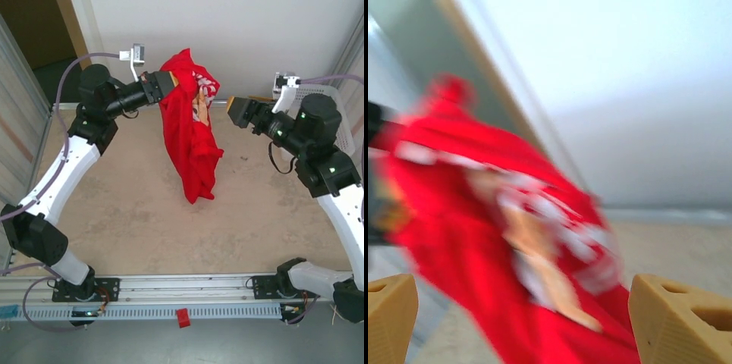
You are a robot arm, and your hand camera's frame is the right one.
(1) Measured only along the gripper's pointing direction, how far away from the fingertips is the shirt seen at (x=501, y=243)? Report lengths in cm. Just the number.
Solution: 10.3
(2) Do you need to move left to be aligned with the shirt seen at (x=501, y=243)? True or false?
Solution: True.
